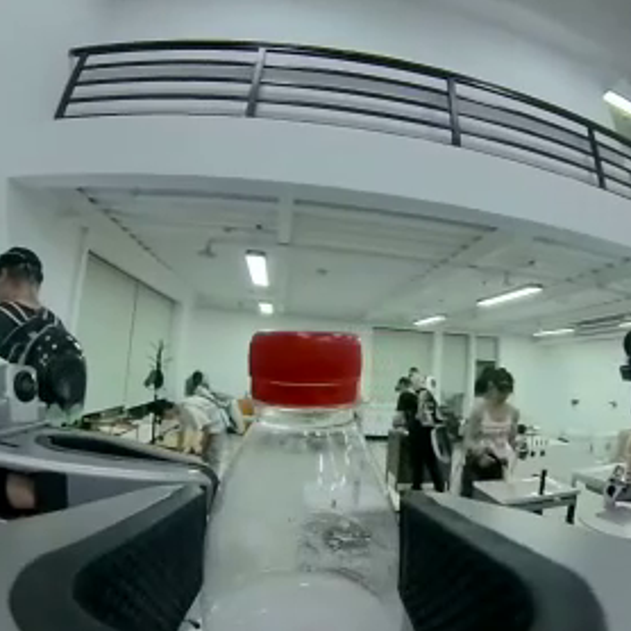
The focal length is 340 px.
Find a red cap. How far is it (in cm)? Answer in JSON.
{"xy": [300, 371], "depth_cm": 8.5}
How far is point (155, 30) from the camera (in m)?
2.466
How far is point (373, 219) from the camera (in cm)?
301.2
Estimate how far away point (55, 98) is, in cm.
225.1
